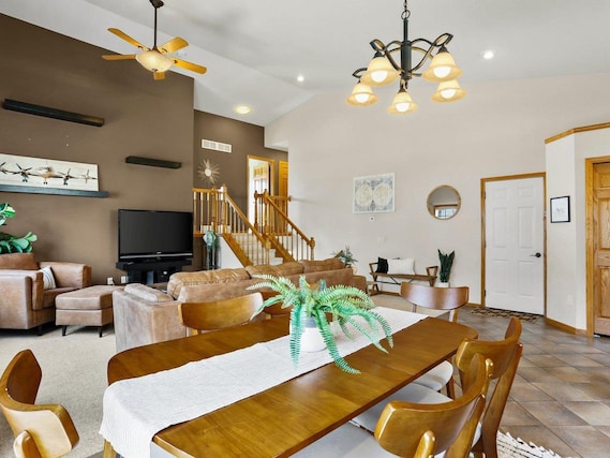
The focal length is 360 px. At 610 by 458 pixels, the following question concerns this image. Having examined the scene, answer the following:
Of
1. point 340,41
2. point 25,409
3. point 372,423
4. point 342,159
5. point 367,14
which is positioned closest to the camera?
point 25,409

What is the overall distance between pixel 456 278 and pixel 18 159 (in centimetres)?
702

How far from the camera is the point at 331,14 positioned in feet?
14.1

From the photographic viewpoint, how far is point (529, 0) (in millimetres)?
3399

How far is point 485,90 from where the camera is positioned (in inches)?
223

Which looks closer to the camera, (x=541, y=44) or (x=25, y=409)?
(x=25, y=409)

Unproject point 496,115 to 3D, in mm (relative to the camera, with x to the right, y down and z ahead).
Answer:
(3025, -1792, 5585)

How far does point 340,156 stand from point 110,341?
18.2ft

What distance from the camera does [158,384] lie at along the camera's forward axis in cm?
114

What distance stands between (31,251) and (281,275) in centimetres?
403

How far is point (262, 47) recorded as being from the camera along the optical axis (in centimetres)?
565

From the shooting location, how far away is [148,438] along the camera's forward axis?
2.87ft

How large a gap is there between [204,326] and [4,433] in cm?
152

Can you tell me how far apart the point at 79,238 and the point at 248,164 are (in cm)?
427

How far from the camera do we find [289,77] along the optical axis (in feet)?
22.7

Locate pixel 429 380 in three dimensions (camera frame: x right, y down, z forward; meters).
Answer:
(0.60, 0.72, 1.70)

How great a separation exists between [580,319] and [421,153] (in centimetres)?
351

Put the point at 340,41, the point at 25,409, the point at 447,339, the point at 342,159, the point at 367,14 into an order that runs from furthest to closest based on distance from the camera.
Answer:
the point at 342,159 > the point at 340,41 > the point at 367,14 > the point at 447,339 > the point at 25,409

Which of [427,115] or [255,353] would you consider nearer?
[255,353]

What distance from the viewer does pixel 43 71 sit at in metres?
5.41

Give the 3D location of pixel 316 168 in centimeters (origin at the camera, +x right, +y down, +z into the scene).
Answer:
(27, -138, 820)

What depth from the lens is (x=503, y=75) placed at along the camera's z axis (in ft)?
17.3

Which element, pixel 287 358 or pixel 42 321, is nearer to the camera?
pixel 287 358
